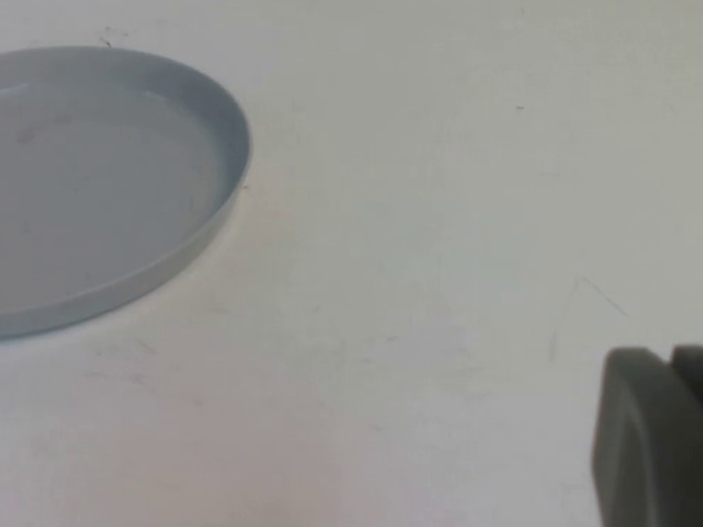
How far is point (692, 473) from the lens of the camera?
0.274ft

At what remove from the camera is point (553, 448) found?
0.917 ft

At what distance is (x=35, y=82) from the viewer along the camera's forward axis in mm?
420

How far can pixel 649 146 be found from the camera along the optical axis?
404 mm

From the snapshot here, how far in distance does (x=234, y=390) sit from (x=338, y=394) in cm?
3.6

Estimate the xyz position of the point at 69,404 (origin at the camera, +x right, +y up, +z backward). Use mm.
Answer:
(-94, -47, -287)

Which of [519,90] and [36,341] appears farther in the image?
[519,90]

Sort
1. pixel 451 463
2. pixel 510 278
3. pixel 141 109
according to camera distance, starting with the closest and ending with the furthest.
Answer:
pixel 451 463
pixel 510 278
pixel 141 109

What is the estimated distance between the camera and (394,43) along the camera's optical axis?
1.546 ft

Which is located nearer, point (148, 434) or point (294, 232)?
point (148, 434)

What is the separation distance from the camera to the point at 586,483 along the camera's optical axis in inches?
10.67

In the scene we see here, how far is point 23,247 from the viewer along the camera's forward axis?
0.340 meters

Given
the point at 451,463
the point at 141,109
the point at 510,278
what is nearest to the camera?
the point at 451,463

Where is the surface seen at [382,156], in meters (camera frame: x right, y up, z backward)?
(0.014, 0.049, -0.393)

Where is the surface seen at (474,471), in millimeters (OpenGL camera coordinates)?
(38, -65, -272)

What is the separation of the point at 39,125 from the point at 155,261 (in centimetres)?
13.0

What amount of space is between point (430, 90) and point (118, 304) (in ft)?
0.667

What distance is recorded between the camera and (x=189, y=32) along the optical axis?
47.3 cm

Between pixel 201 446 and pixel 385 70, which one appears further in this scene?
pixel 385 70

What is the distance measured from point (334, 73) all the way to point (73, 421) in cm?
23.7

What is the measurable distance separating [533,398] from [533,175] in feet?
0.414

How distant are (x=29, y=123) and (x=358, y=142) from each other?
6.08 inches

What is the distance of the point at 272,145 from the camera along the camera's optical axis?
0.398m
